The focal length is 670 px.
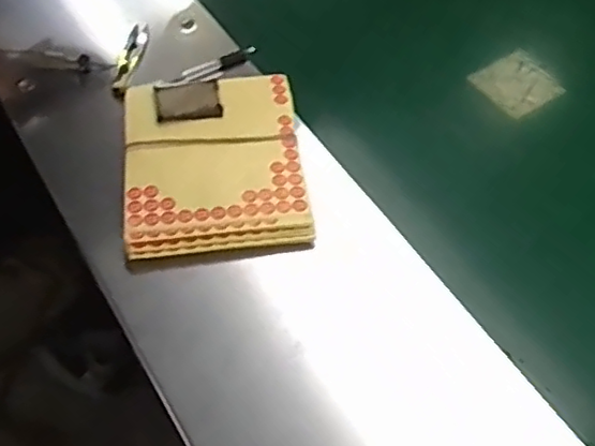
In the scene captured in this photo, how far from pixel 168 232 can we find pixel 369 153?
0.38m

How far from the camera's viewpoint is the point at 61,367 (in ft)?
3.56

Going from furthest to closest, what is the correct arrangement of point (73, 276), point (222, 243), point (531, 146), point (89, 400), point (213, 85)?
1. point (89, 400)
2. point (73, 276)
3. point (531, 146)
4. point (213, 85)
5. point (222, 243)

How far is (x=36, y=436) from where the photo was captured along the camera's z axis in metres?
1.13

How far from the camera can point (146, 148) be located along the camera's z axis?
0.60m

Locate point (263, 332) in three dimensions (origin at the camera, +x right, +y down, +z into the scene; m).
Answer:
(-0.027, 0.086, 0.526)

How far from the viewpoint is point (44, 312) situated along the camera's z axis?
1094 millimetres

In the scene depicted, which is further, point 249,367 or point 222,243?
point 222,243

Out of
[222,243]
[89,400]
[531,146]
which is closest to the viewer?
[222,243]

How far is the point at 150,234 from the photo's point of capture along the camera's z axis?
55.5 cm

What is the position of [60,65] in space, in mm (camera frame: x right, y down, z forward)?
(-247, -164, 687)

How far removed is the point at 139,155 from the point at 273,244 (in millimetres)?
148

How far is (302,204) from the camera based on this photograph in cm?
57.9

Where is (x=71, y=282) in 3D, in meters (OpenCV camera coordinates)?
(-0.356, 0.093, 1.050)

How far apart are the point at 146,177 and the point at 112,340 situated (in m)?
0.58

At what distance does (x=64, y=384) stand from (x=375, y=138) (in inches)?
25.91

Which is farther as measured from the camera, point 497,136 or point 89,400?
point 89,400

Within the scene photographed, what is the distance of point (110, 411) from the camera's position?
1.16 m

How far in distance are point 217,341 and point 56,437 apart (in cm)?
76.7

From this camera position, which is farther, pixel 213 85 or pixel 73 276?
pixel 73 276

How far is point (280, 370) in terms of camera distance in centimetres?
50.9

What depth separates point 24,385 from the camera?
3.520 feet

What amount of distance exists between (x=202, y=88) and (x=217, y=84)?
1.7 cm
